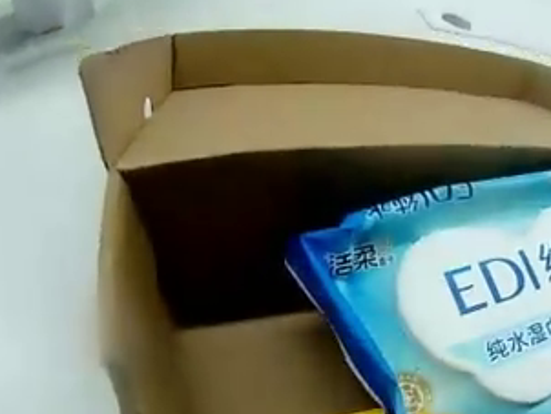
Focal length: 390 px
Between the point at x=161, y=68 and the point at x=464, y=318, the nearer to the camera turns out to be the point at x=464, y=318.
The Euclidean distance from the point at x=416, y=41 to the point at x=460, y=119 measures 114 mm.
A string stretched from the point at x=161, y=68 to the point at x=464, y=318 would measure 210 mm.
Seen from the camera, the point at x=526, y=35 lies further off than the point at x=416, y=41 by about 153 mm.
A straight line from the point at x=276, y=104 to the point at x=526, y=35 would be 434 mm long.
